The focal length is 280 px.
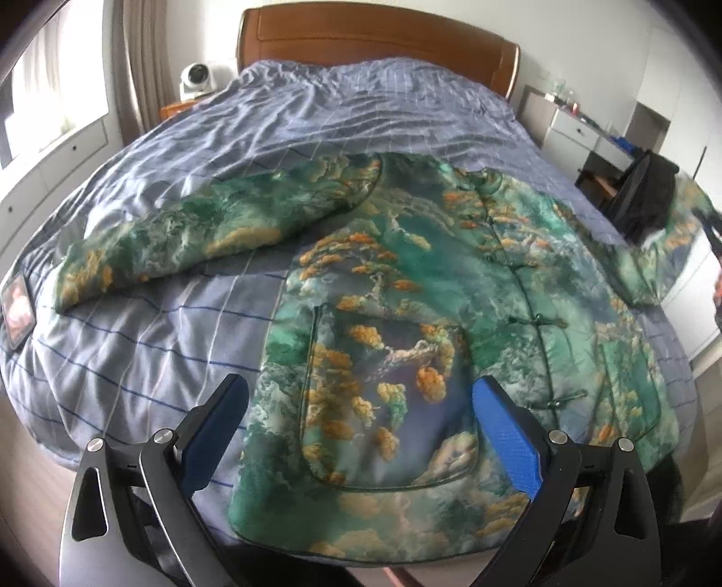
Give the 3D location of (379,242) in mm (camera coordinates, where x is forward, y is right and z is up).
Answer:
(327, 23, 68)

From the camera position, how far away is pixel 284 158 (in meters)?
0.455

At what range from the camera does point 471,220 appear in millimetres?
404

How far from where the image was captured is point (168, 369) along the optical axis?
21.3cm

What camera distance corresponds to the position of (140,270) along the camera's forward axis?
0.254 m

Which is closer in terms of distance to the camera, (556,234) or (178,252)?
(178,252)

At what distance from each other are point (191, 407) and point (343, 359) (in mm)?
142

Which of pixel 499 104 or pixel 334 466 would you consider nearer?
pixel 334 466

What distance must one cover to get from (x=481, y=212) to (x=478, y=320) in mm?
246

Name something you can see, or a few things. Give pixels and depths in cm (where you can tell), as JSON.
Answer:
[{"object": "bed", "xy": [315, 117], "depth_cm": 70.7}, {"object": "jacket", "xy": [451, 325], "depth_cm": 25.6}, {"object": "headboard", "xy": [375, 40]}]

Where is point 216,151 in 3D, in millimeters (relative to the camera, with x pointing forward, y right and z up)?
(493, -315, 326)

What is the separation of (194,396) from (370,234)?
26.2 centimetres

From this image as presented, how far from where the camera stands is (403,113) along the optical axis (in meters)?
0.889

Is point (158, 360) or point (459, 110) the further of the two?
point (459, 110)

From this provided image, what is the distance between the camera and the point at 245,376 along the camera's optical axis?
0.221m

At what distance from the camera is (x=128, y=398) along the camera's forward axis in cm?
18.8

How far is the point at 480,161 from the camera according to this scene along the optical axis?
24.82 inches

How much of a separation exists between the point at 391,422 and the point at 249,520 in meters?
0.130
